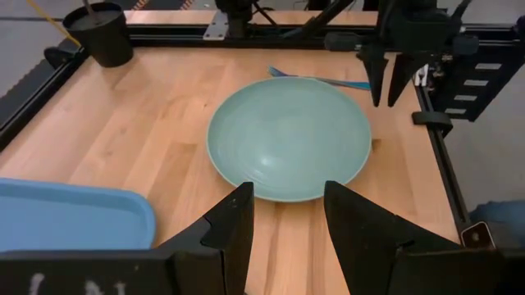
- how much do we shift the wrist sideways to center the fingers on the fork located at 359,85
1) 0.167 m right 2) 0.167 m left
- 1
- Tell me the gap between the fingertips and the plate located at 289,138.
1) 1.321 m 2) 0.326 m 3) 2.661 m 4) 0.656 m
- 2
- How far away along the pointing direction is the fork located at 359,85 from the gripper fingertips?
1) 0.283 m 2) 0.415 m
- 2
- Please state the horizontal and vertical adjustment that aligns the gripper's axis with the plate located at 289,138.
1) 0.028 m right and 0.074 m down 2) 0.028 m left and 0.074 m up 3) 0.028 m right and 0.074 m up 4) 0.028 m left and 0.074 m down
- 1
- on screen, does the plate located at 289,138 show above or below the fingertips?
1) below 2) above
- 2
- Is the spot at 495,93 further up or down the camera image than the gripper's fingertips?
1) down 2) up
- 2
